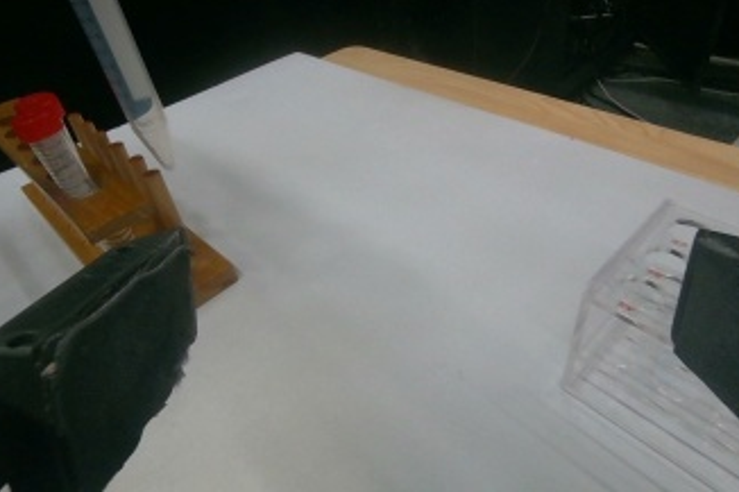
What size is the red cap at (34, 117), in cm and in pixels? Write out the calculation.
True span ≈ 2.6 cm
Opposite edges: (13, 128), (60, 104)
Span in pixels = √((60 - 13)² + (128 - 104)²) = 53 px
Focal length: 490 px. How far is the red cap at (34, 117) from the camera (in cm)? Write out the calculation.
Distance = focal length · true span / span in pixels = 490 · 2.6 / 53 = 24.0 cm
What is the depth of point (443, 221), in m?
0.353
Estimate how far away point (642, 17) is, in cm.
188.3
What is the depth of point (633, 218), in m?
0.335
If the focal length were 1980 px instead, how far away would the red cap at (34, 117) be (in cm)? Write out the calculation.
Distance = focal length · true span / span in pixels = 1980 · 2.6 / 53 = 97.1 cm
